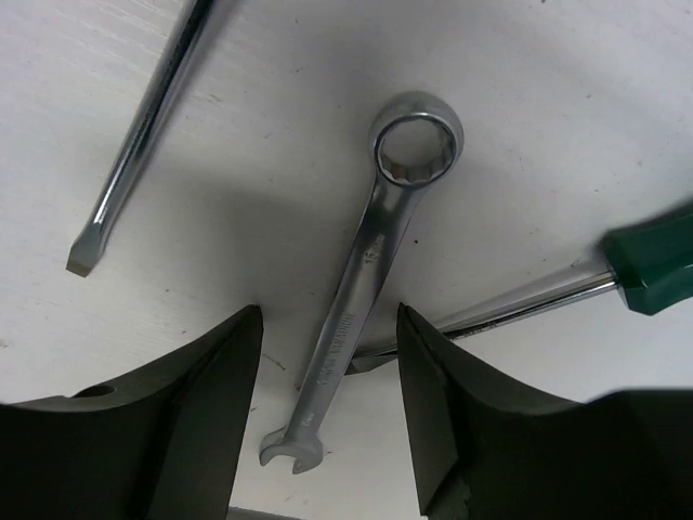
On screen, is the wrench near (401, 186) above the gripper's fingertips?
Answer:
yes
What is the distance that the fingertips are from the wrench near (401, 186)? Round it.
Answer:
6 centimeters
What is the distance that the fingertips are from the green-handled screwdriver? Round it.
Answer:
10 centimeters
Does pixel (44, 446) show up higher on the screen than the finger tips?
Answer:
no
